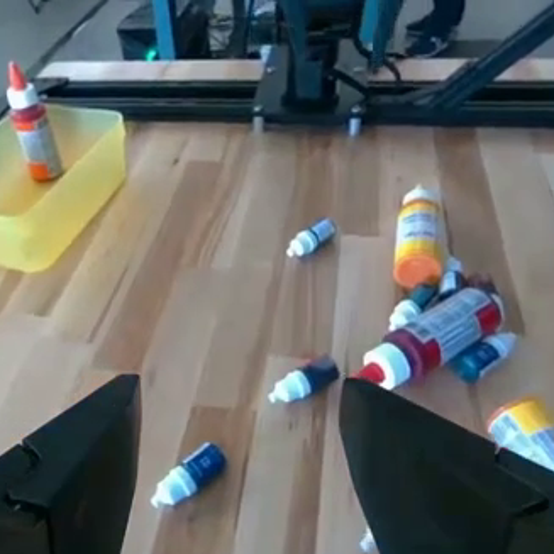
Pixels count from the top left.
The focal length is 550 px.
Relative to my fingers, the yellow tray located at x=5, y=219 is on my left.
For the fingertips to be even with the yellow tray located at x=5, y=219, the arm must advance 34.0cm.
